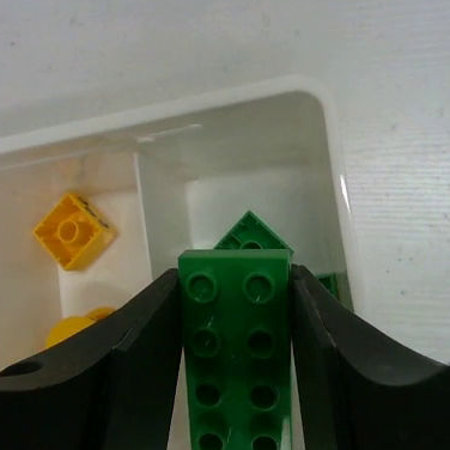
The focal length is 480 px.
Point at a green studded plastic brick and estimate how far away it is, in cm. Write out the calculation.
Pixel: (233, 291)
Opposite edges: (184, 354), (288, 353)
Span in the image = √((288 − 184)² + (354 − 353)²) = 104 px
Physical span ≈ 3.0 cm
Depth = focal length × physical span ÷ span in the image = 480 × 3.0 ÷ 104 = 13.8 cm
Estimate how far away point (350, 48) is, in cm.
26.7
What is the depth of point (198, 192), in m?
0.274
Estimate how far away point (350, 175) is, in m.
0.261
